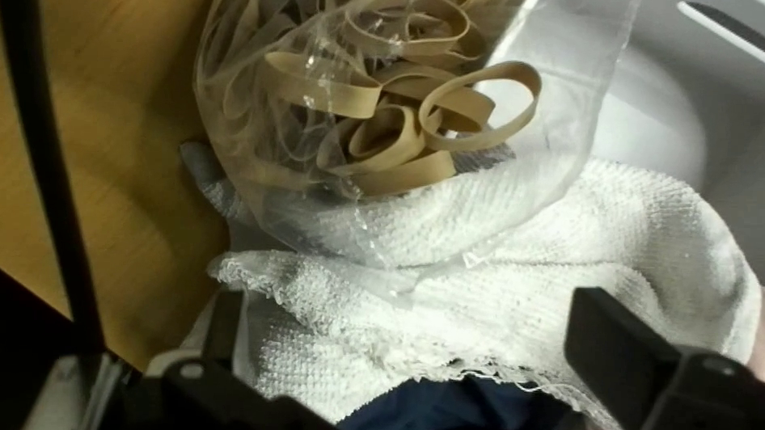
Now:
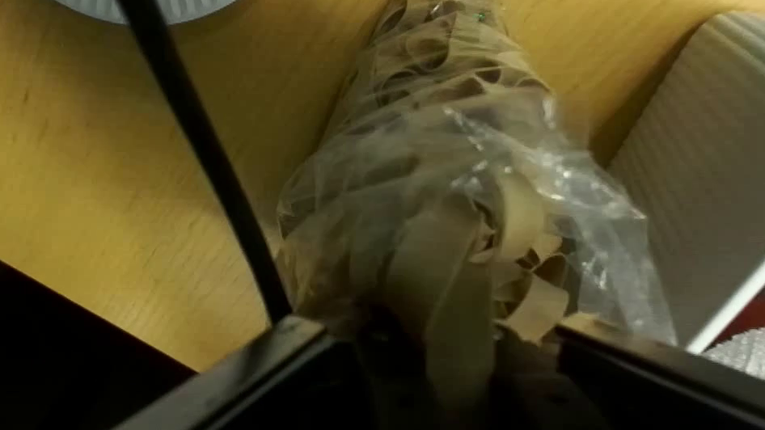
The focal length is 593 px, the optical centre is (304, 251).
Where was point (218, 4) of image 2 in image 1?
out of view
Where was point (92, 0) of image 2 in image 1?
out of view
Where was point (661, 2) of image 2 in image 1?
out of view
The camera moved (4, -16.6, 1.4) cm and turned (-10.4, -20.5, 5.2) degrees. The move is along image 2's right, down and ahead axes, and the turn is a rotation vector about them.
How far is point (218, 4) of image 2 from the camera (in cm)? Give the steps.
Match in image 1: out of view, so can't triangulate
Depth ≈ 32.7 cm
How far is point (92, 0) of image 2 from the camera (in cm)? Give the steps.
Match in image 1: out of view, so can't triangulate
Depth ≈ 34.2 cm
